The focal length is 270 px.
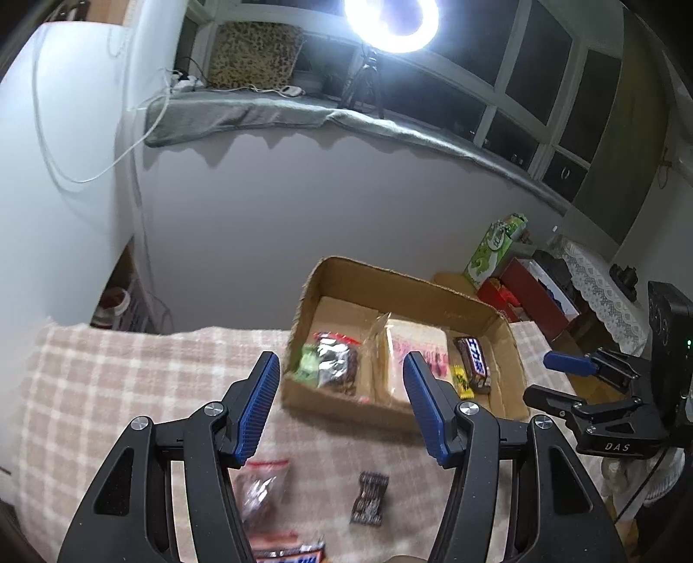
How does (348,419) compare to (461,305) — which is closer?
(348,419)

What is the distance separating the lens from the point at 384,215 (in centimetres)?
70.5

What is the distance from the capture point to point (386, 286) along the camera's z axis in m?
0.33

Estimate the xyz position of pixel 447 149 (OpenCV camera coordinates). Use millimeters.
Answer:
(279, -366, 599)

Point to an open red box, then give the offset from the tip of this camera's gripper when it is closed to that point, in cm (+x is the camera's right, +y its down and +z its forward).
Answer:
[532,298], offset (64.2, 0.1, 60.0)

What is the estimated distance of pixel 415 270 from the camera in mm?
892

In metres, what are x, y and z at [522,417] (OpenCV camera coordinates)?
(0.188, 0.134, 0.206)

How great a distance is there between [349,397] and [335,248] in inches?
23.00

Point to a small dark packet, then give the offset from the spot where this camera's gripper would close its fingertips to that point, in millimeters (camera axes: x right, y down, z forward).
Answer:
[368,497], offset (23, 145, 45)

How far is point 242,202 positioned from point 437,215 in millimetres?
550

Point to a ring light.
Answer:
[390,21]

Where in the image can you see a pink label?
[418,346]

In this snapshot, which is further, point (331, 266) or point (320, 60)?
point (320, 60)

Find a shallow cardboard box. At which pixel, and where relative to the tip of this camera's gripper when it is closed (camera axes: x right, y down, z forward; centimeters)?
(390, 277), offset (5.9, -4.8, 19.2)

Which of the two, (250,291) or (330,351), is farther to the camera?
(250,291)

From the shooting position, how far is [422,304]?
0.34 metres

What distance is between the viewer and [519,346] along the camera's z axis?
377mm

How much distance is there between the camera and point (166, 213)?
0.53 metres

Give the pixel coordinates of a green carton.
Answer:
(494, 247)

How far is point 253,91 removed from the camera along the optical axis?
659mm

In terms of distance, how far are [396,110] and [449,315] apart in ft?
4.14

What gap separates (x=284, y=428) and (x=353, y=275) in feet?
0.63

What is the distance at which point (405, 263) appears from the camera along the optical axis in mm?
855
